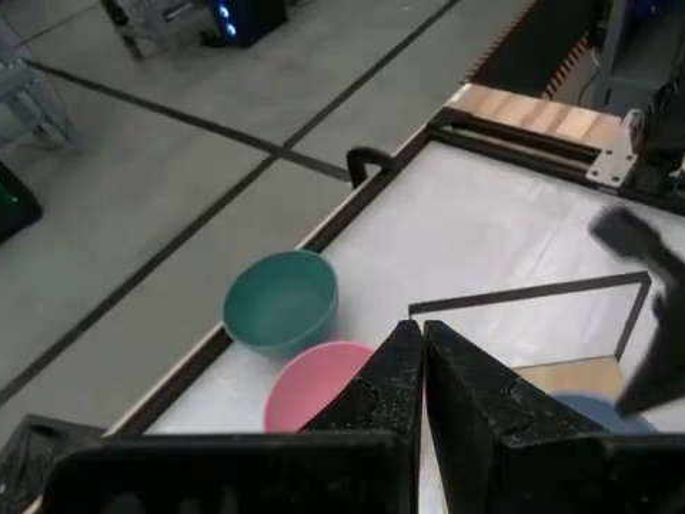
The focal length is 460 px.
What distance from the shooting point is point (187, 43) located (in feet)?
13.87

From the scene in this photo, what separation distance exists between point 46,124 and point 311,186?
2518 millimetres

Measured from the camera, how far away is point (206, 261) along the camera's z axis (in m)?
2.31

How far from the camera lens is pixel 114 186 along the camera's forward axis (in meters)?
3.00

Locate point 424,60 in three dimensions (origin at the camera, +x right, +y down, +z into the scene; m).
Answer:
(0.557, -1.323, 3.086)

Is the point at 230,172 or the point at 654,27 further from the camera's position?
the point at 230,172

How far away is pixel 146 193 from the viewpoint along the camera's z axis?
285.7cm

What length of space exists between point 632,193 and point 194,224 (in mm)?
2248

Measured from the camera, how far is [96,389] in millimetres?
2003

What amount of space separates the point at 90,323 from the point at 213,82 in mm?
2129

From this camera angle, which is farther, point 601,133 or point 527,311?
point 601,133

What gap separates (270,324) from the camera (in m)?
0.64

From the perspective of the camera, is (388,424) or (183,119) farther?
(183,119)

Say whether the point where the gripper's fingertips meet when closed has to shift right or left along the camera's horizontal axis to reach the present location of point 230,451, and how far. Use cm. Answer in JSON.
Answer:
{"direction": "left", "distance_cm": 2.7}

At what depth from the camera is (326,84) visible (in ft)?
10.39

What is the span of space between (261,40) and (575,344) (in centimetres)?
399.9

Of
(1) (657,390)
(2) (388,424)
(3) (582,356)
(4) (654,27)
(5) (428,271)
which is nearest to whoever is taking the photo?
(2) (388,424)

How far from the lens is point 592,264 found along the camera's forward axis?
0.60 meters

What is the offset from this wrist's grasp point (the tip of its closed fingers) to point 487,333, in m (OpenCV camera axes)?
(0.165, 0.076, 0.463)

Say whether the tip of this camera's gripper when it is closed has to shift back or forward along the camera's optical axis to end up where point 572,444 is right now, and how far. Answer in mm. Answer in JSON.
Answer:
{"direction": "back", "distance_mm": 70}

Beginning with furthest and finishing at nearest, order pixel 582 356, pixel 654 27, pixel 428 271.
pixel 654 27
pixel 428 271
pixel 582 356

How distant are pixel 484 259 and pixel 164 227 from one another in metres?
2.27

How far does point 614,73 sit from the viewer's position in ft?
5.97

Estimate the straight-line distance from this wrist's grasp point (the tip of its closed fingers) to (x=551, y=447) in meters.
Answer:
0.07

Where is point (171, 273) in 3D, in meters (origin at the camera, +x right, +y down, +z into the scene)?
(-0.831, 0.081, 2.332)

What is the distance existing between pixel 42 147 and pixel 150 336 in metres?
2.36

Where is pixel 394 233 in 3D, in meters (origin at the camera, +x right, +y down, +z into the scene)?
(0.084, -0.037, 0.730)
